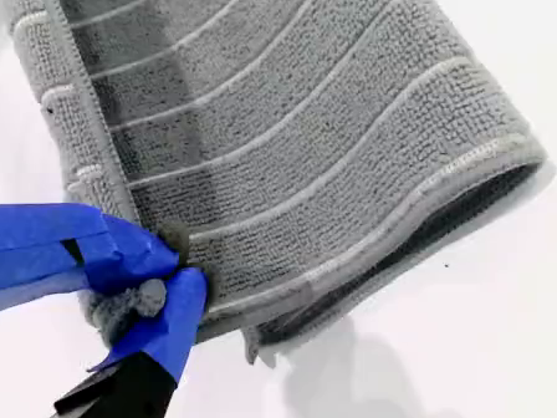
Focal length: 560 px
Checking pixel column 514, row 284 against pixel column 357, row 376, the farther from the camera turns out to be pixel column 357, row 376.
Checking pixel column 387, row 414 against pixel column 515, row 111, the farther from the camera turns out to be pixel column 387, row 414.
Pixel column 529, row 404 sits 14.5 centimeters from the camera.
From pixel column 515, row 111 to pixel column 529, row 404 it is 7.3 centimeters.
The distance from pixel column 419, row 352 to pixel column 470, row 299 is 2.1 centimeters.
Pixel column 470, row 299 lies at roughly 15.2 centimeters from the camera.
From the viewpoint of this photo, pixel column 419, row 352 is 16.0 centimeters away.
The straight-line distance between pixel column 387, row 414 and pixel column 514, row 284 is 5.3 centimeters.
